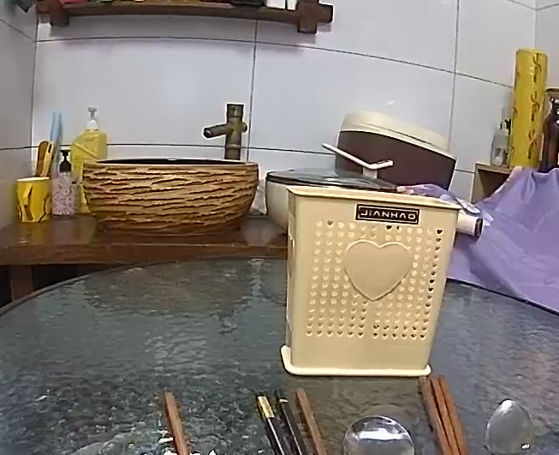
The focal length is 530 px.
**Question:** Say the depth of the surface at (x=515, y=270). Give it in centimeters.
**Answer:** I'd say 94.7 cm.

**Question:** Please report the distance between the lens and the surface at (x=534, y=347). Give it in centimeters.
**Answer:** The surface at (x=534, y=347) sits about 55.4 cm away.

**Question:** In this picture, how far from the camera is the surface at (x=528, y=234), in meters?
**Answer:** It's roughly 1.097 m from the lens.

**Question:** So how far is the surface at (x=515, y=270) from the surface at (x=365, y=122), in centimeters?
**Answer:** I get 53.0 cm.

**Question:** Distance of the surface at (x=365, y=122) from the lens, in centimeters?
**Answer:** Looks like 128.0 cm.

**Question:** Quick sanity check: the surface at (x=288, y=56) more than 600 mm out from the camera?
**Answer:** Yep.

